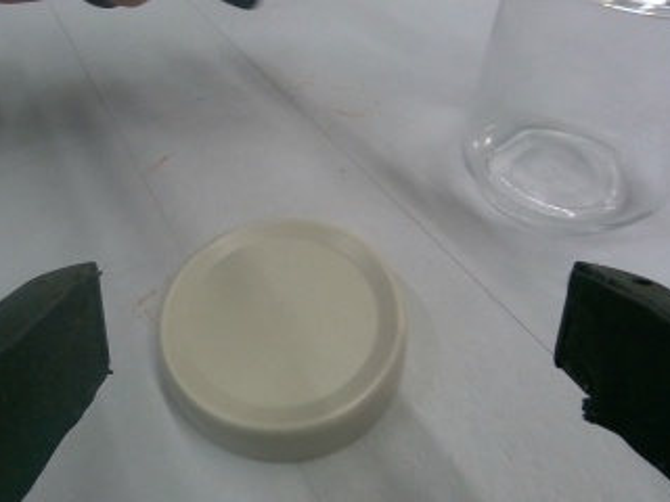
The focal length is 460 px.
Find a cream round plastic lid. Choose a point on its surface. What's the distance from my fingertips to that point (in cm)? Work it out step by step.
Where the fingertips would meet: pixel (324, 277), depth ≈ 11.2 cm
Cream round plastic lid: pixel (283, 318), depth ≈ 15.2 cm
Ahead = object depth - fingertip depth = 15.2 - 11.2 = 4.0 cm
Right of the fingertips ≈ -1.0 cm
Down from the fingertips ≈ 1.6 cm
Total distance = √(ahead² + right² + down²) = √(4.0² + (-1.0)² + 1.6²) = 4.4 cm
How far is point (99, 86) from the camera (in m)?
0.28
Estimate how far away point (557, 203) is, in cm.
19.6
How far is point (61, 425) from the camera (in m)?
0.07
